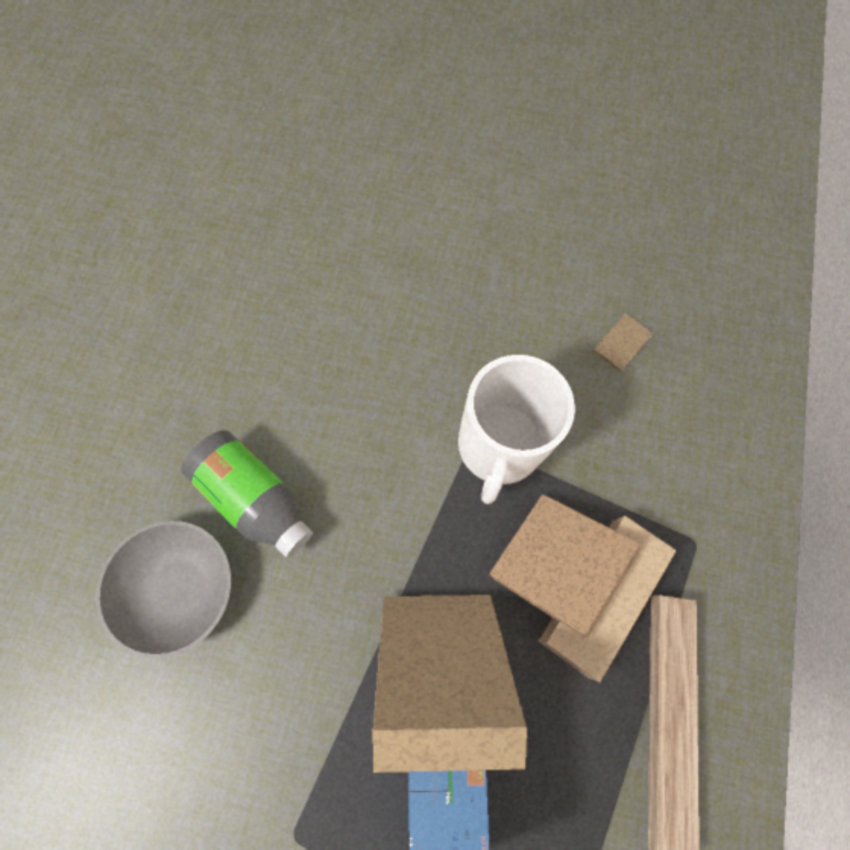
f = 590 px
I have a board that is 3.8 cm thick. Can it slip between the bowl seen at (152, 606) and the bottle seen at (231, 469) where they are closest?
no
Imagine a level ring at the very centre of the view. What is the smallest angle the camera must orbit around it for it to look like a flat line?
around 73°
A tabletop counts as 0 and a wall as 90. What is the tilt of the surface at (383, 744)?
around 30°
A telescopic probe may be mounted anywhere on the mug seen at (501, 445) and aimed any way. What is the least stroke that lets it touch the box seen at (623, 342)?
around 9.6 cm
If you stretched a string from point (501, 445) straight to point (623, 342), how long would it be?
around 16.6 cm
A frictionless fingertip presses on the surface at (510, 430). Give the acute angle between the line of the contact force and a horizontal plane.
around 90°
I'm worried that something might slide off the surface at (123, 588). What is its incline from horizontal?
around 48°
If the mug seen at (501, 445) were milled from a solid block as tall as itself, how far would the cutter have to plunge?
around 10.4 cm
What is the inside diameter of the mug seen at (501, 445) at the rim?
around 7.4 cm
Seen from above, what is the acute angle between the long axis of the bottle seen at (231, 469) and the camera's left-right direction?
around 43°
